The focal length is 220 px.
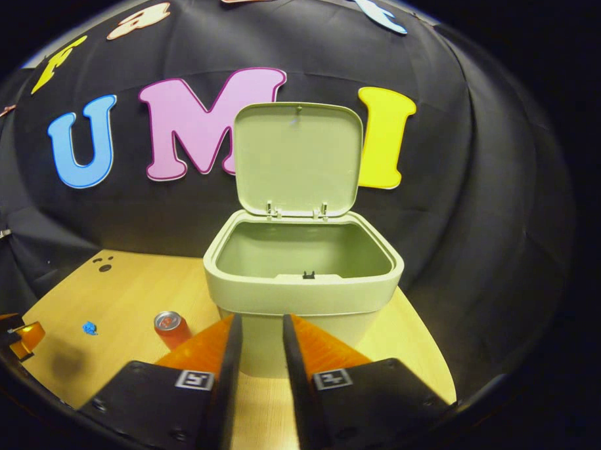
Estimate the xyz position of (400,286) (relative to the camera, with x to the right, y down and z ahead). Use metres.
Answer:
(0.409, 0.265, 0.743)

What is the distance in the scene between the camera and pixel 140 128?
1.148 ft

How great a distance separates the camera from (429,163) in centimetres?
49.4

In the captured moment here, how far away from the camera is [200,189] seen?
0.473 metres

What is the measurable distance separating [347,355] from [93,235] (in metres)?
0.911

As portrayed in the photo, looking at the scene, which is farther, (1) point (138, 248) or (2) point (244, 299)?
(1) point (138, 248)

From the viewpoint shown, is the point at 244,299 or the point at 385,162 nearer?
the point at 244,299

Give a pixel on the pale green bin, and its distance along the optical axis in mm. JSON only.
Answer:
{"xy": [299, 294], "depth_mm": 159}

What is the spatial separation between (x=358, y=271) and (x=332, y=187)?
0.475 feet

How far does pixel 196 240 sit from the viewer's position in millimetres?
576

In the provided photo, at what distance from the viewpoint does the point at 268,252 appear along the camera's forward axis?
352 mm

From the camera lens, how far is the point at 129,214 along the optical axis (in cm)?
48.5

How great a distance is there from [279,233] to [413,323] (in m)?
0.387

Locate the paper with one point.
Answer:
[89, 327]

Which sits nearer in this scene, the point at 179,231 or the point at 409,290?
the point at 179,231

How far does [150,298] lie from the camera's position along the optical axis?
1.406 ft

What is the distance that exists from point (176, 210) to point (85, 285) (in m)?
0.469

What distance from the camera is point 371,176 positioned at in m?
0.507

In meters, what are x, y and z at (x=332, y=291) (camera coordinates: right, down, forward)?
(0.027, 0.059, 0.160)
